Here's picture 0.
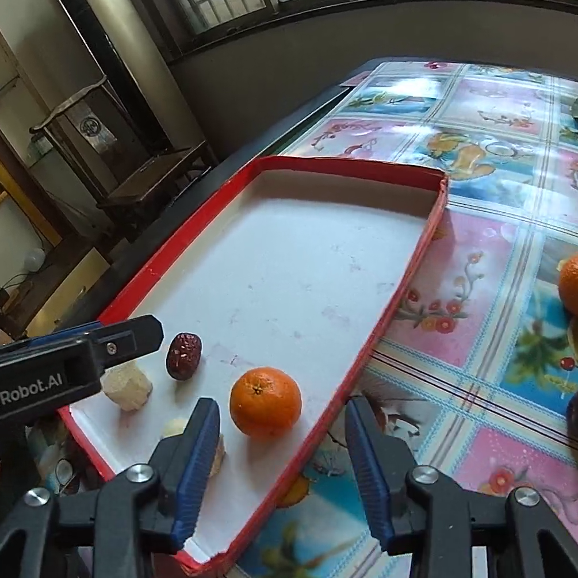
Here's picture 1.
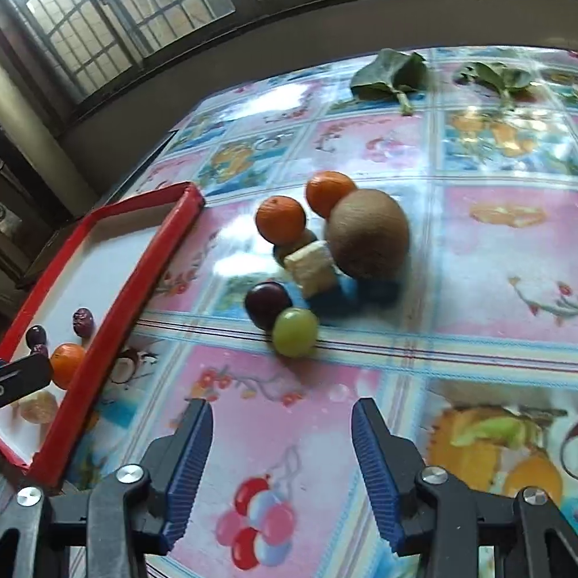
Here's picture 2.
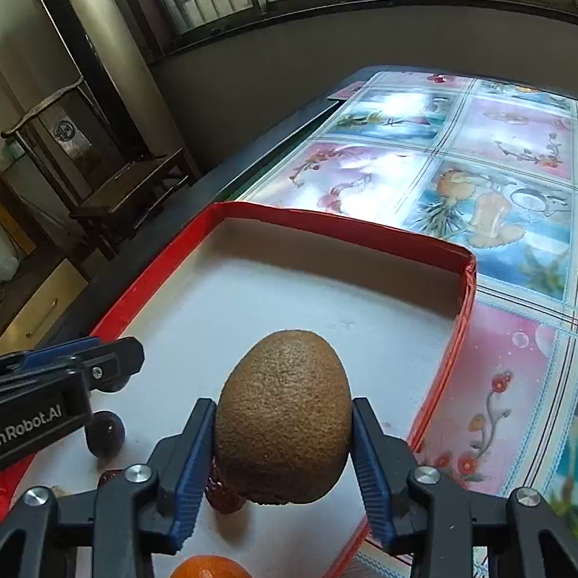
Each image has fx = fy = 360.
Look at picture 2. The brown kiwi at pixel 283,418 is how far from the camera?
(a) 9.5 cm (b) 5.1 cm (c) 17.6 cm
(a) 9.5 cm
